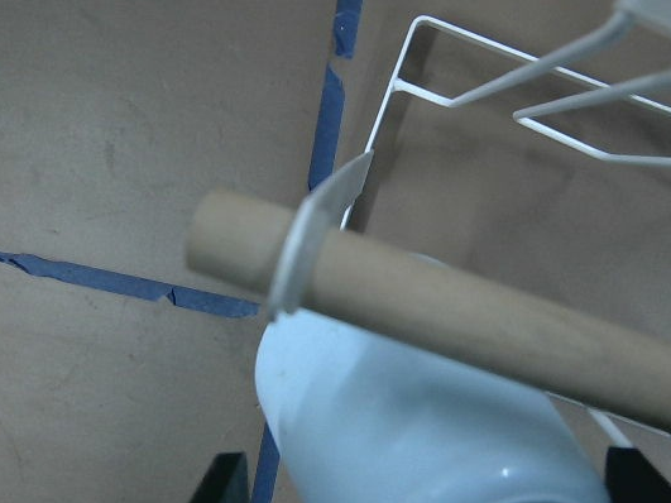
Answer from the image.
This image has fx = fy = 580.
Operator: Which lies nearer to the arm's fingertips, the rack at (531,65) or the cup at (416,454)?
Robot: Of the rack at (531,65) and the cup at (416,454), the one closer to the gripper's fingertips is the cup.
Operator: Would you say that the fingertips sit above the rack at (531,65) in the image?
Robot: No.
